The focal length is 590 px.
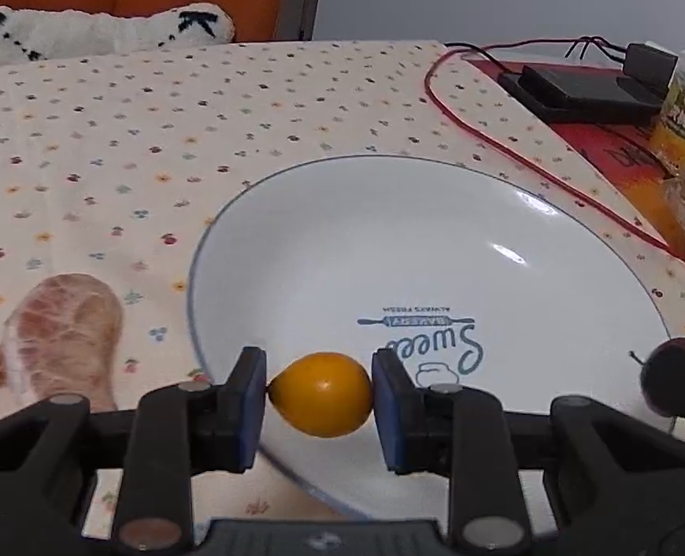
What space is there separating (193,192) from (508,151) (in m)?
0.225

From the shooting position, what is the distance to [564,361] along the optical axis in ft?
0.842

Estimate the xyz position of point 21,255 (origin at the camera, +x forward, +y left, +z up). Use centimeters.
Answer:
(25.7, 15.6, 0.8)

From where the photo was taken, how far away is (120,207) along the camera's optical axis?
0.297 m

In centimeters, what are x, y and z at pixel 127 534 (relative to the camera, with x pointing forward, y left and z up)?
(6.2, 2.5, -3.1)

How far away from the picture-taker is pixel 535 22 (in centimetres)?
101.5

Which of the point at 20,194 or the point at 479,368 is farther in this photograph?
the point at 20,194

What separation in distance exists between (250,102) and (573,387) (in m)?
0.293

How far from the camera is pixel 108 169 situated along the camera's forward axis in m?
0.319

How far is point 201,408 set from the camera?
4.34 inches

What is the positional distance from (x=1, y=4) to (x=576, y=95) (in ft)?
2.330

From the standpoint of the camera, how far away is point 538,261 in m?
0.291

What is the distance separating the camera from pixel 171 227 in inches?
11.47

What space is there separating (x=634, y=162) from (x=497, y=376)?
12.20 inches

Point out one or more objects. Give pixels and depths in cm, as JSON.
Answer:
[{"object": "plate", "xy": [551, 233], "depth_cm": 29.1}, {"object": "kumquat", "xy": [323, 394], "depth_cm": 14.5}]

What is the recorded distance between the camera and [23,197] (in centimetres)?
28.7

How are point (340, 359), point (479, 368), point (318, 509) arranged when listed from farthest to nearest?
point (479, 368) > point (318, 509) > point (340, 359)

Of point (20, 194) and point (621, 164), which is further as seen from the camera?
point (621, 164)
